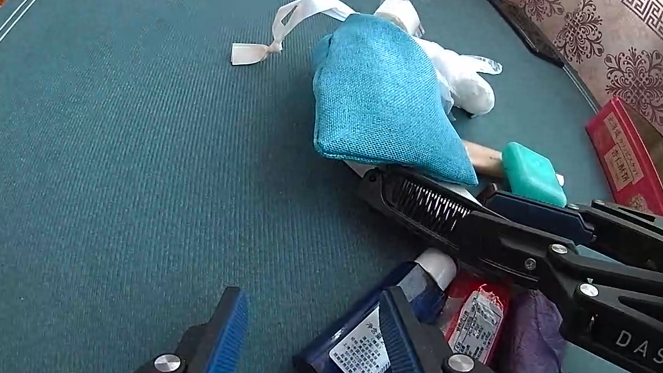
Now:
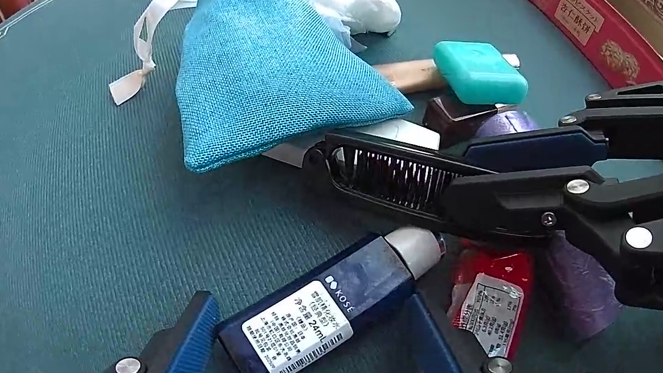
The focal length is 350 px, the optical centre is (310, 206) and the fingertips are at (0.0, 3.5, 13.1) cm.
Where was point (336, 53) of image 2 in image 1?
[441, 115]
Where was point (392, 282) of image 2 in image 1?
[416, 290]
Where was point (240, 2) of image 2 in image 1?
[388, 39]
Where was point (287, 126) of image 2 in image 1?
[398, 153]
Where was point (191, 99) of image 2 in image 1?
[334, 97]
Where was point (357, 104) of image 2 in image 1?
[445, 161]
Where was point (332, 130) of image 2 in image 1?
[422, 172]
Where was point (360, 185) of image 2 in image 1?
[406, 210]
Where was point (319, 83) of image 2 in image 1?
[428, 133]
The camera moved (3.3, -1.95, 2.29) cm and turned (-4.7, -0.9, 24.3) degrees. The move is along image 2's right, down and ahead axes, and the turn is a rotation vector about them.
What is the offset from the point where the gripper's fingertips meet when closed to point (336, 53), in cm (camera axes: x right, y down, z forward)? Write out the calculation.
Match in image 1: (441, 115)
Lens distortion: too large to triangulate
Depth by eye ≈ 14.4 cm
Right of the camera ≈ 1.1 cm
Down from the camera ≈ -6.7 cm
From the fingertips = (right, down, depth) − fingertips = (1.1, -6.7, 14.4) − (0.0, 3.5, 13.1) = (1.1, -10.2, 1.3) cm
Between the fingers? no
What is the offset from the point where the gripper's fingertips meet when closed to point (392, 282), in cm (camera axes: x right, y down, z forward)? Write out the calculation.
Match in image 1: (416, 290)
Lens distortion: too large to triangulate
Depth by eye ≈ 11.4 cm
Right of the camera = (x − centre x) × depth / focal length = (392 − 310) × 11.4 / 350 = 2.7 cm
Down from the camera = (y − centre y) × depth / focal length = (282 − 206) × 11.4 / 350 = 2.5 cm
From the fingertips = (right, down, depth) − fingertips = (2.7, 2.5, 11.4) − (0.0, 3.5, 13.1) = (2.7, -1.0, -1.7) cm
Between the fingers? maybe
